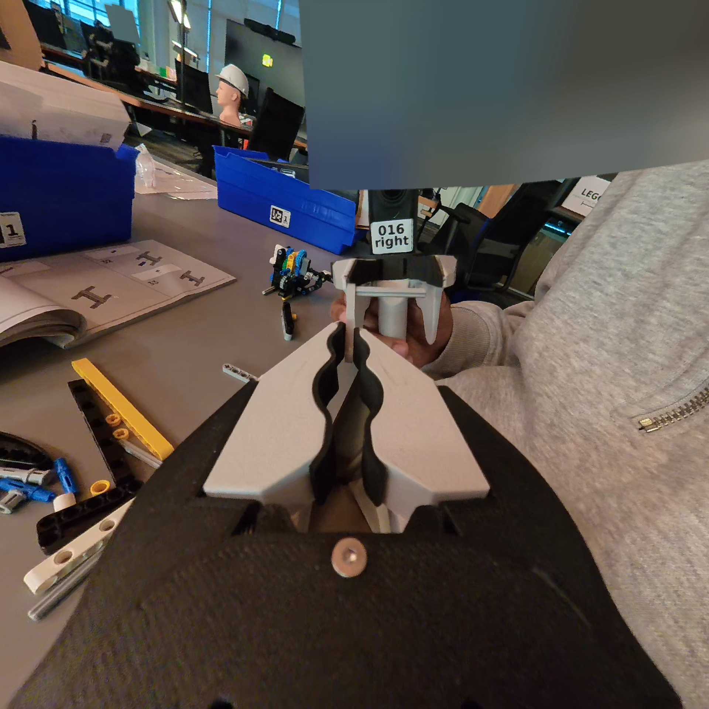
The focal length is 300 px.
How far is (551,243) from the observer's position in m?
3.716

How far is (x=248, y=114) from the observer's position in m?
3.183

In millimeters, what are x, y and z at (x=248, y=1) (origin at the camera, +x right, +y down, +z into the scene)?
(-1757, -5867, 4941)

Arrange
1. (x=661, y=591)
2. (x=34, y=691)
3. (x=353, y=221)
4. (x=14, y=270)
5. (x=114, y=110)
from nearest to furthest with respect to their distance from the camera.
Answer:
(x=34, y=691) < (x=661, y=591) < (x=14, y=270) < (x=114, y=110) < (x=353, y=221)

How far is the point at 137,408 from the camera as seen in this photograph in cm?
19.7

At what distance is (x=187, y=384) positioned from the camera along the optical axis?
0.224m

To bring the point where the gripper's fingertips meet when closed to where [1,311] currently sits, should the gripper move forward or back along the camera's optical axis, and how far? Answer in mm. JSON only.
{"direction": "forward", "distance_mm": 30}

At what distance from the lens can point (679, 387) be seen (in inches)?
5.01

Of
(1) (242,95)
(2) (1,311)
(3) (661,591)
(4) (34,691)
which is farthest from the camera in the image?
(1) (242,95)

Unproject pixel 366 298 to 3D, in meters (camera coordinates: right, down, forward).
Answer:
(0.009, -0.040, 0.213)

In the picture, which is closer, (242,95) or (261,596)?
(261,596)

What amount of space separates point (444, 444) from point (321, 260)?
51.0 centimetres

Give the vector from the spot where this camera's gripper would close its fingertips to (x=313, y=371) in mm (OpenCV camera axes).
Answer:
(-14, 20, -53)

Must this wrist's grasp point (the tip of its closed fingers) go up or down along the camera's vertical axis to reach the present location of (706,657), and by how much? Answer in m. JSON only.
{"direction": "down", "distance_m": 0.093}

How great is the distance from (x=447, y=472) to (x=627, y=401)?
132 mm

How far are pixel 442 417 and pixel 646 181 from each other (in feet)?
0.725

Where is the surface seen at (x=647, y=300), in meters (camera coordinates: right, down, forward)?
(0.152, -0.028, 0.154)

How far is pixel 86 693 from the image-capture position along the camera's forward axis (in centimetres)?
3.7

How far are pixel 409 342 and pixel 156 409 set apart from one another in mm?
202

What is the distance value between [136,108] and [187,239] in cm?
238.2

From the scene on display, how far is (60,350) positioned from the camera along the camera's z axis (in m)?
0.213

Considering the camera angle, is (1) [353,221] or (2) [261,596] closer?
(2) [261,596]

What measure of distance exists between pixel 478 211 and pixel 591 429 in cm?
274.8

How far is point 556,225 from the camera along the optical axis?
3.772 meters

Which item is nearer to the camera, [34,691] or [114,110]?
[34,691]

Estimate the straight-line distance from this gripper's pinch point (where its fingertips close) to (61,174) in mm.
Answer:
328

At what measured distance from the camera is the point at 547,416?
171 millimetres
